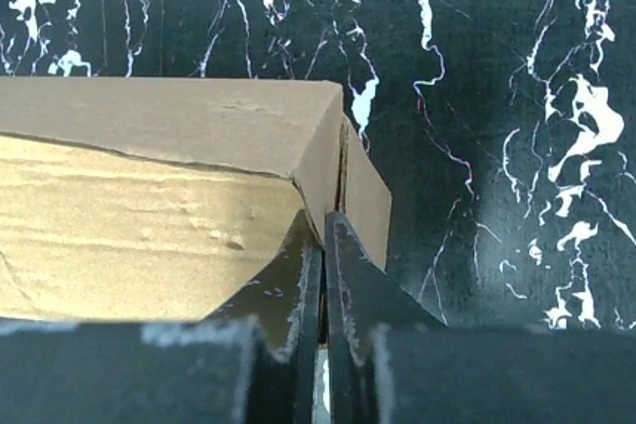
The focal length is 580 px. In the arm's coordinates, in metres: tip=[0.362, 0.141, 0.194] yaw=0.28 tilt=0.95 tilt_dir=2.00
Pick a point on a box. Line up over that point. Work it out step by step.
Box: pixel (131, 199)
Where the gripper would land: (391, 205)
Gap right in the picture ≈ -0.046 m
Gap up in the picture ≈ 0.007 m
Picture right, in the arm's axes = (cos(yaw), sin(yaw)) = (cos(0.28), sin(0.28)) = (0.961, 0.276)
Picture up, in the arm's axes = (-sin(yaw), cos(yaw)) = (-0.276, 0.961)
Move = gap right × picture right + gap up × picture up = -0.046 × (0.961, 0.276) + 0.007 × (-0.276, 0.961) = (-0.046, -0.006) m
New position = tip + move = (0.362, 0.141) + (-0.046, -0.006) = (0.316, 0.135) m
Distance to move = √((-0.046)² + (-0.006)²) = 0.046 m
Already lined up (within 0.02 m)? 0.046 ≥ 0.02, so no
